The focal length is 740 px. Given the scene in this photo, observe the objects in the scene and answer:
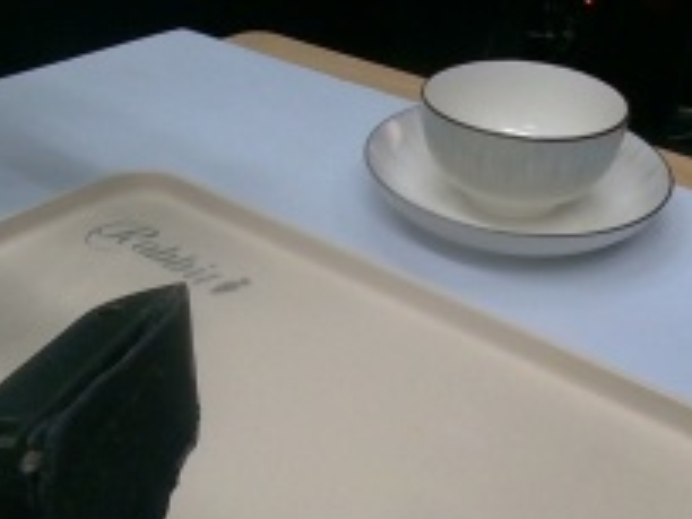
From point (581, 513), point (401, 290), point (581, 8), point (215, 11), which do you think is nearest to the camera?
point (581, 513)

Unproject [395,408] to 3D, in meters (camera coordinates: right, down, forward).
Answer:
(0.021, 0.061, 0.300)

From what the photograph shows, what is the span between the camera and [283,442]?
28.7 cm

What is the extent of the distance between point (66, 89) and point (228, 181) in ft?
0.669

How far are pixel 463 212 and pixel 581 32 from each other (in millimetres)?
1653

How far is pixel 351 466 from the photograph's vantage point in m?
0.276

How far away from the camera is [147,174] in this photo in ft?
1.473

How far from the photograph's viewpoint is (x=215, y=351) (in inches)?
13.06

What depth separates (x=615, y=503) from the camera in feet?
0.844

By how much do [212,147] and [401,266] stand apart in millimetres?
185

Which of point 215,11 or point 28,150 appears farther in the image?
point 215,11

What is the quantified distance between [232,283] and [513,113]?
0.201 meters

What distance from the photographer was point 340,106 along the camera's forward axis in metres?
0.575

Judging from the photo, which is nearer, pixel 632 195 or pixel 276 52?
pixel 632 195

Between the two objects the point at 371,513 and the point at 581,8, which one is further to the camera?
the point at 581,8

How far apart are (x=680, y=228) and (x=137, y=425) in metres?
0.414

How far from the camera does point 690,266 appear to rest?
39.2cm

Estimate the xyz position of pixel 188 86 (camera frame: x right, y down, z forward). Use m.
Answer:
(-0.123, -0.136, 0.604)

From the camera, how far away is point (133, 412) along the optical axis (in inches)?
3.10

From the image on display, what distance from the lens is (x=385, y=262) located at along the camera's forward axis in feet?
1.292

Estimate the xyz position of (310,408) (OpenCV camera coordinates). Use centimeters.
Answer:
(-1.4, 6.1, 30.1)

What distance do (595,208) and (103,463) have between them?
383 mm

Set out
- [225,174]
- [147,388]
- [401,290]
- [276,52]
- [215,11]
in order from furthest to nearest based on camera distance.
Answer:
[215,11] → [276,52] → [225,174] → [401,290] → [147,388]
